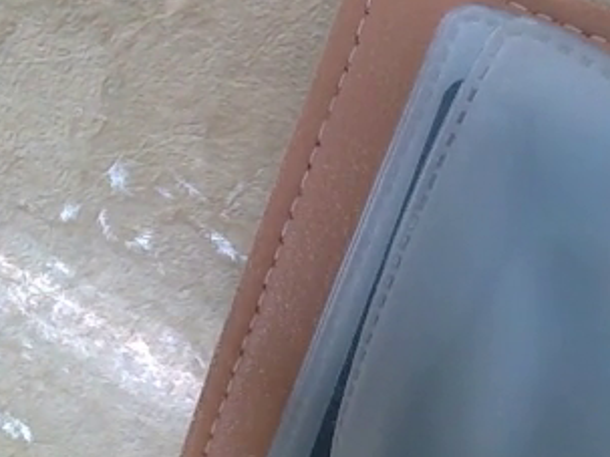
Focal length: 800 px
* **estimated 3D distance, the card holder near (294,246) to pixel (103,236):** 2.4cm
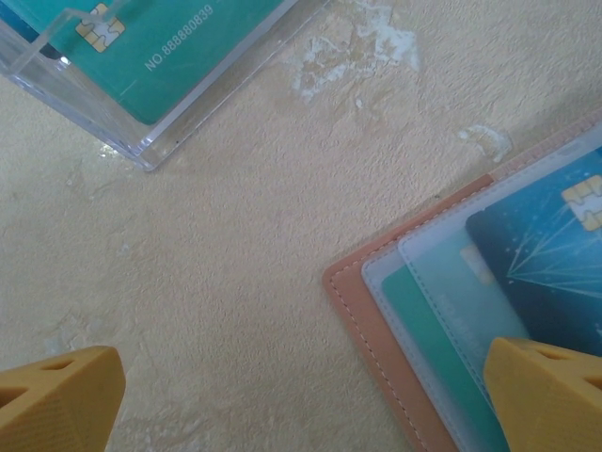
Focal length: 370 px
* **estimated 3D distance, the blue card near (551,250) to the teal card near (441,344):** 3.6cm
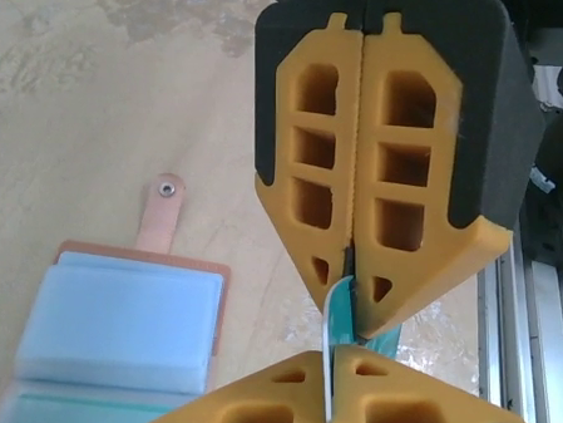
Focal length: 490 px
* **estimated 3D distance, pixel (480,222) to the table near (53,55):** 40.9cm
